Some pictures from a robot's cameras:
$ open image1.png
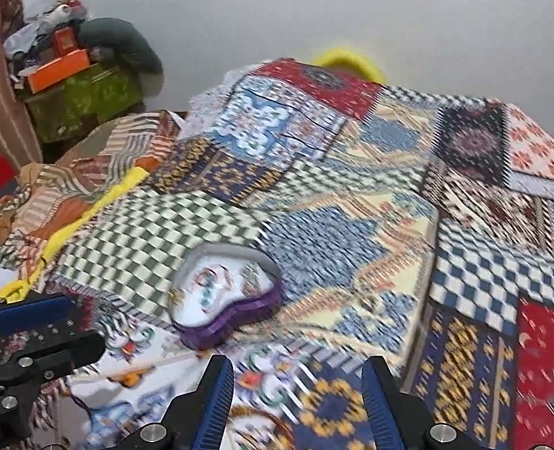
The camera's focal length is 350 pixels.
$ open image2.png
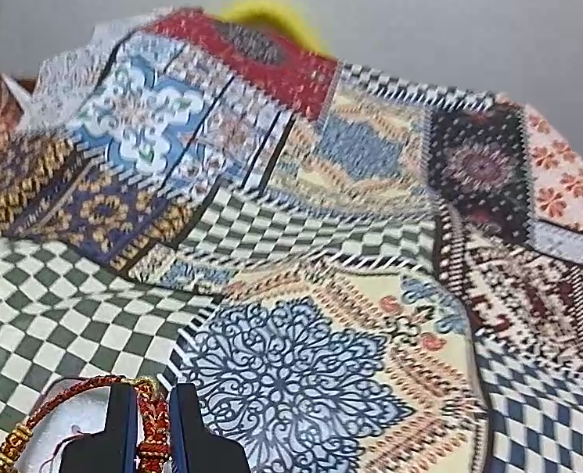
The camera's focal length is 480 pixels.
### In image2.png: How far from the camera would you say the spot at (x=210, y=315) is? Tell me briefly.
The camera is 29.1 cm from the spot at (x=210, y=315).

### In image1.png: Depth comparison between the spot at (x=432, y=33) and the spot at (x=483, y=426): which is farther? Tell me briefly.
My answer is the spot at (x=432, y=33).

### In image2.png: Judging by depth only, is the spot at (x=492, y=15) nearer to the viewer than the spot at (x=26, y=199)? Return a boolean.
false

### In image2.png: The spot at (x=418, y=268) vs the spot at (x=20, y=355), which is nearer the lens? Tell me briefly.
The spot at (x=20, y=355) is the nearer one.

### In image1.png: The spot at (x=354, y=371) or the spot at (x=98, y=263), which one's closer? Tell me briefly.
The spot at (x=354, y=371) is closer.

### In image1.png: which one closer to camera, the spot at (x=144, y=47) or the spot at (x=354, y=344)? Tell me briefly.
It looks like the spot at (x=354, y=344) is nearer.

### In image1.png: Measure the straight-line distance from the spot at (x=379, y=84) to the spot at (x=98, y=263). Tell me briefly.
They're about 71.9 cm apart.

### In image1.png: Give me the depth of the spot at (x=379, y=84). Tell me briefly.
78.3 cm from the camera.

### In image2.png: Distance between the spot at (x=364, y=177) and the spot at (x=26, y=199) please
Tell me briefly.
Around 35.3 cm.

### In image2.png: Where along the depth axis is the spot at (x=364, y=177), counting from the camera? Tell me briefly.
The camera is 53.9 cm from the spot at (x=364, y=177).

